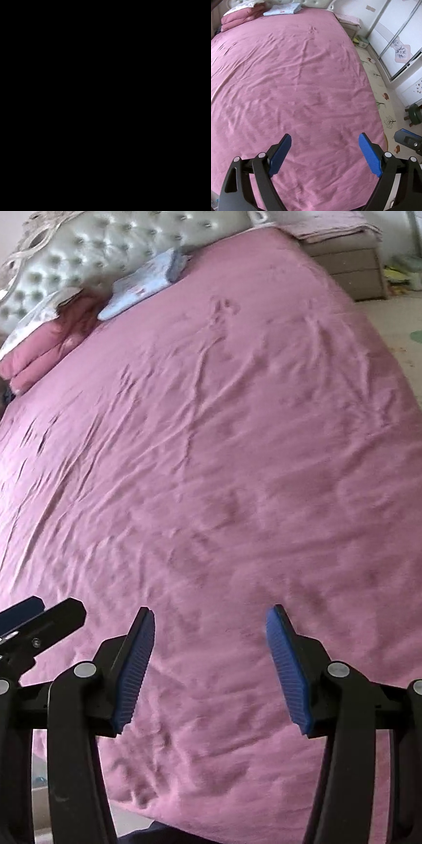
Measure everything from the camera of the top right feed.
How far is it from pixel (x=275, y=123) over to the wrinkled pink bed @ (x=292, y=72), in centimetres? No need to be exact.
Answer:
22 cm
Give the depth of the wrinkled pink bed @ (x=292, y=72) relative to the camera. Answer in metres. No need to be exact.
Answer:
0.40 m
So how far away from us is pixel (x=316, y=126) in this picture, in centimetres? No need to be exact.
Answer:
32 cm
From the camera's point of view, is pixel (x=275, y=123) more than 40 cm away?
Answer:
No
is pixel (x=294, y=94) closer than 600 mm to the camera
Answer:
Yes
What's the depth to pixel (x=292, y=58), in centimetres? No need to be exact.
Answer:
44 cm
